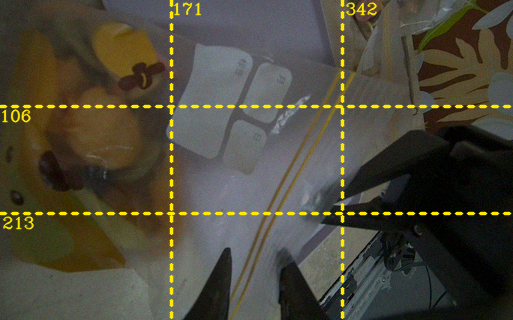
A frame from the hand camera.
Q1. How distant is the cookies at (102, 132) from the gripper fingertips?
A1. 98 millimetres

